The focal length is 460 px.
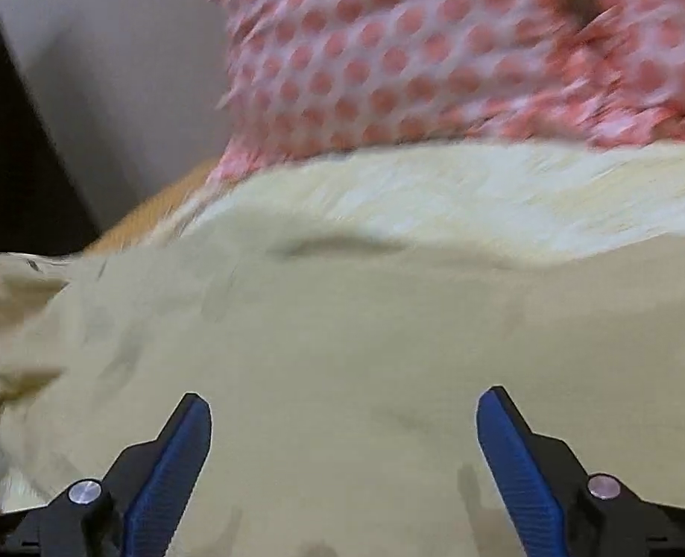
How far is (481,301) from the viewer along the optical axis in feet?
0.672

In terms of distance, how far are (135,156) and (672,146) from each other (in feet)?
3.178

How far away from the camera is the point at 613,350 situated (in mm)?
154

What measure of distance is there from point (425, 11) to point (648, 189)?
265 mm

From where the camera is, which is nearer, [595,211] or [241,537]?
[241,537]

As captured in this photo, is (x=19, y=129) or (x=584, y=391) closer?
(x=584, y=391)

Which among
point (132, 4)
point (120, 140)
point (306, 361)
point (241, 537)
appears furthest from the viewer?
point (120, 140)

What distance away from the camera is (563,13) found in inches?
14.05

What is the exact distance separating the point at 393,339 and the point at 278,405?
5.9 centimetres

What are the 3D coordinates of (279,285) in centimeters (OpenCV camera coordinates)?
(-3.8, 0.4, 27.8)

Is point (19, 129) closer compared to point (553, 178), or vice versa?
point (553, 178)

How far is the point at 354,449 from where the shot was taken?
161 millimetres

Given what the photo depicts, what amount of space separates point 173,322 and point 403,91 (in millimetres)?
295

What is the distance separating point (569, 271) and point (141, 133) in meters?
0.902

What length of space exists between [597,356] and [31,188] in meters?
1.094

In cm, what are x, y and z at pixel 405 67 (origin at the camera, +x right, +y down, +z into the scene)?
(5.9, -20.0, 40.3)

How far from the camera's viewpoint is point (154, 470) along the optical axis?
0.081 metres

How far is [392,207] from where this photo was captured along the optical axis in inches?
12.93

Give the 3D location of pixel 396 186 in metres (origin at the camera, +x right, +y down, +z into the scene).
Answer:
(0.043, -0.074, 0.362)

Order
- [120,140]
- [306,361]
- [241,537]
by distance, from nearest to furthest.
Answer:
[241,537] < [306,361] < [120,140]

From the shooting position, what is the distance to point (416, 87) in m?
0.404

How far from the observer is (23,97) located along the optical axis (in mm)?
693

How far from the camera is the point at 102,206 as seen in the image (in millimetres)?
1062
